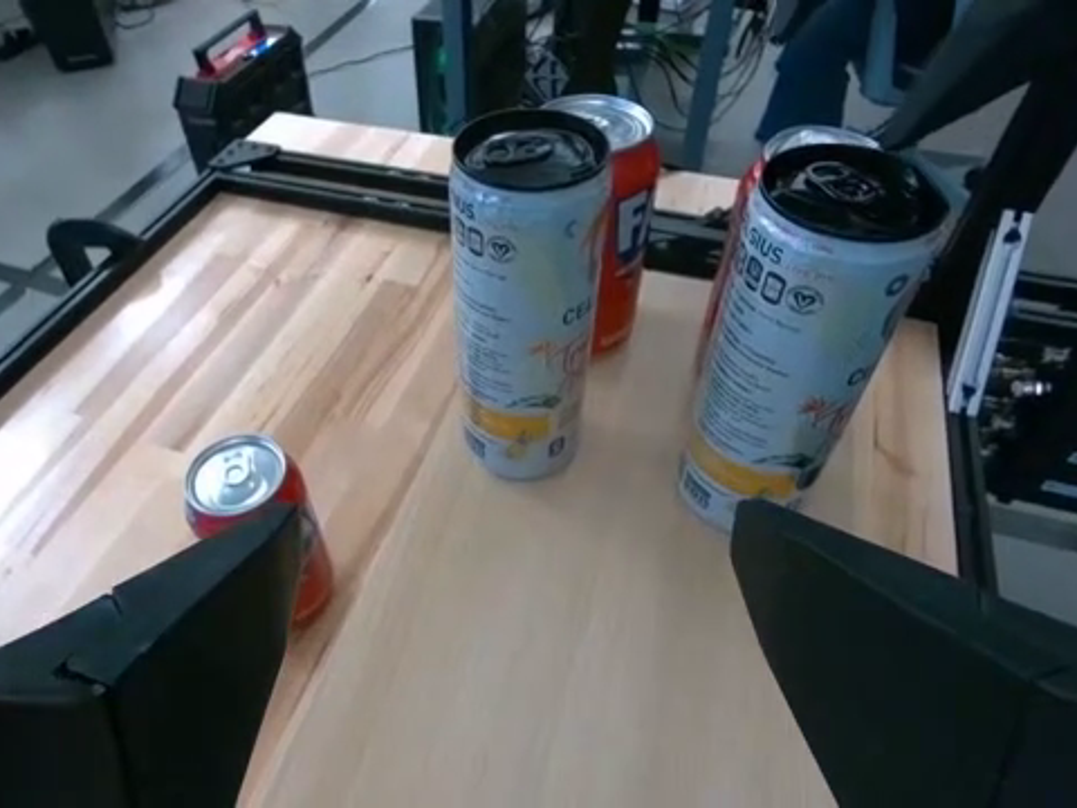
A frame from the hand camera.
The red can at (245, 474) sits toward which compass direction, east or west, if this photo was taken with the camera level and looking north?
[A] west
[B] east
A
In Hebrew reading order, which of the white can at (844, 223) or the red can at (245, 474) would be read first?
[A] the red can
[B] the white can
B
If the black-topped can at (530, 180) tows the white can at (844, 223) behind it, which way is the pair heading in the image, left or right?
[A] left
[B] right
A
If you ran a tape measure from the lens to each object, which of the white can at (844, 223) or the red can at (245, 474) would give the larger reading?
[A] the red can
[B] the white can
A
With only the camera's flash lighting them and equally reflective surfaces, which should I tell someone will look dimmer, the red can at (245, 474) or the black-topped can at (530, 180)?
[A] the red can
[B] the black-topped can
A
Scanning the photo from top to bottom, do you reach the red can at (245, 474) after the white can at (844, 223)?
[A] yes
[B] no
A
